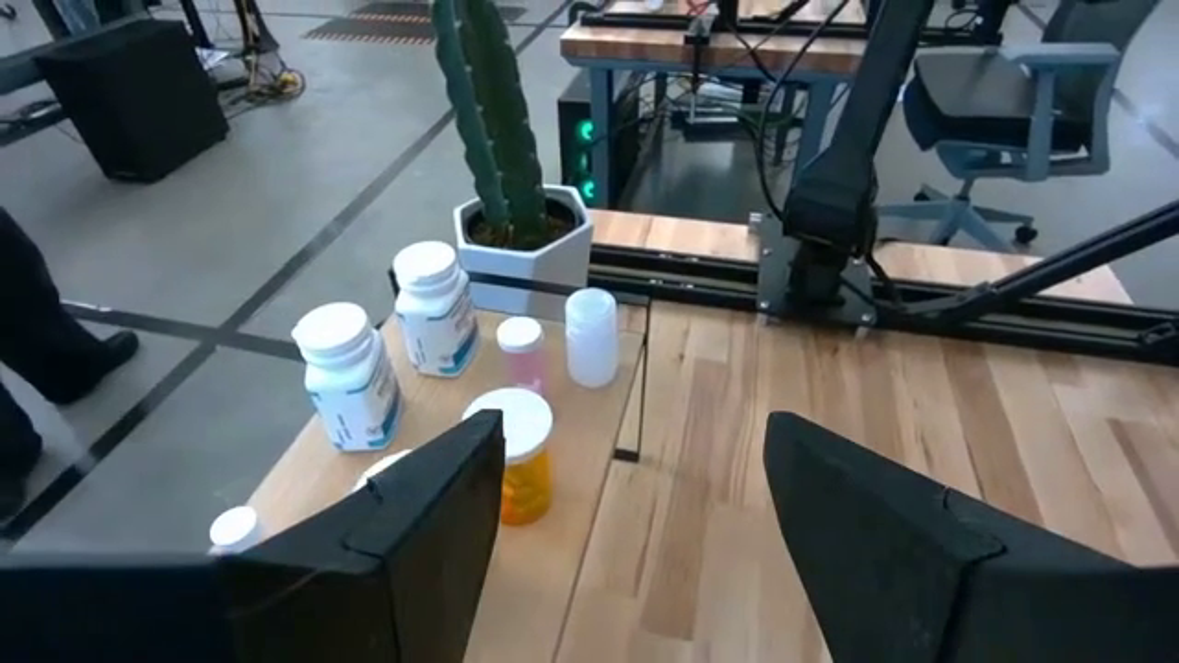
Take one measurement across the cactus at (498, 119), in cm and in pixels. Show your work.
True size ≈ 6.4 cm
Edge pixels: (459, 131), (526, 112)
Size in pixels = √((526 - 459)² + (131 - 112)²) = 70 px
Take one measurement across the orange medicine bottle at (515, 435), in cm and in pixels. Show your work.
True size ≈ 7.2 cm
Edge pixels: (498, 390), (544, 513)
Size in pixels = √((544 - 498)² + (513 - 390)²) = 131 px
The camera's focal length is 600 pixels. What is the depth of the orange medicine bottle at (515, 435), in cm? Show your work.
Depth = focal length · true size / size in pixels = 600 · 7.2 / 131 = 33.0 cm
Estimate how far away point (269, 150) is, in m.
3.070
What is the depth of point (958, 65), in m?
1.838
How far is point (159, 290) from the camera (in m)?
2.188
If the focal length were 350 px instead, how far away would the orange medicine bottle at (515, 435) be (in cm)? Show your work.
Depth = focal length · true size / size in pixels = 350 · 7.2 / 131 = 19.2 cm
